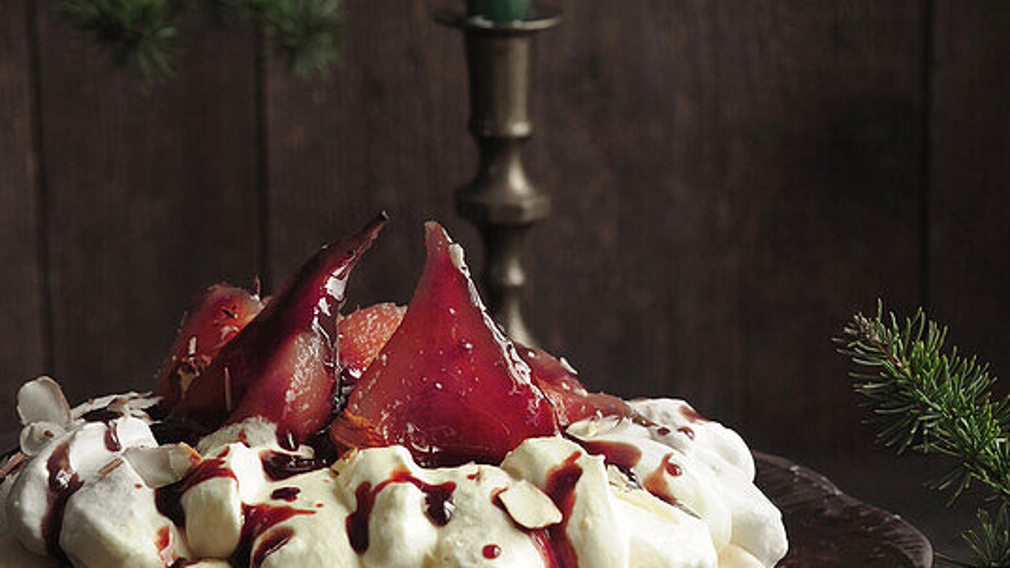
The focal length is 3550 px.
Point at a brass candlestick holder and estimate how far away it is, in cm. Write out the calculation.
Position in the image: (503, 158)
Opposite edges: (497, 25), (510, 335)
Span in pixels = √((510 - 497)² + (335 - 25)²) = 310 px
True span ≈ 10.8 cm
Depth = focal length × true span / span in pixels = 3550 × 10.8 / 310 = 123.7 cm
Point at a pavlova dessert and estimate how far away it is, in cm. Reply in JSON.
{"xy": [363, 516], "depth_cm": 90.1}
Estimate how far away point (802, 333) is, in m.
1.647
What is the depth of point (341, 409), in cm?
96.4
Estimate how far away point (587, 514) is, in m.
0.898
